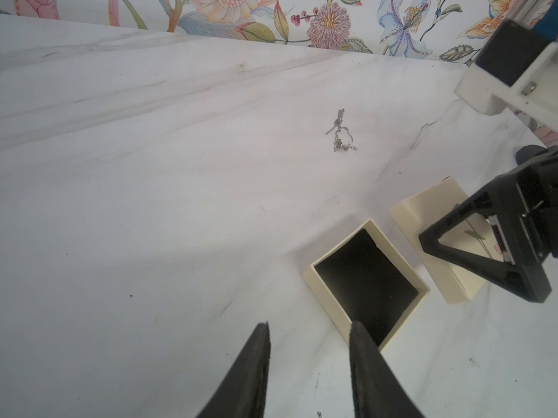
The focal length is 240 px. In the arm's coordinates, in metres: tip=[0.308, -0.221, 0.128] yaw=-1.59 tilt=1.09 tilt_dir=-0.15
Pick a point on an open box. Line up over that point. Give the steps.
Open box: pixel (367, 282)
Going straight down, the gripper lands at: (274, 357)
Error right in the image: about 0.080 m
Error up in the image: about 0.057 m
Image right, in the arm's axes = (cos(yaw), sin(yaw)) = (cos(-1.59), sin(-1.59)) = (-0.019, -1.000)
Image up, in the arm's axes = (-sin(yaw), cos(yaw)) = (1.000, -0.019)
Move = error right * image right + error up * image up = 0.080 * (-0.019, -1.000) + 0.057 * (1.000, -0.019) = (0.055, -0.081) m
New position = tip + move = (0.308, -0.221) + (0.055, -0.081) = (0.363, -0.302) m
Length of the move = sqrt(0.055^2 + (-0.081)^2) = 0.098 m
Already lined up (within 0.02 m)? 0.098 >= 0.02, so no
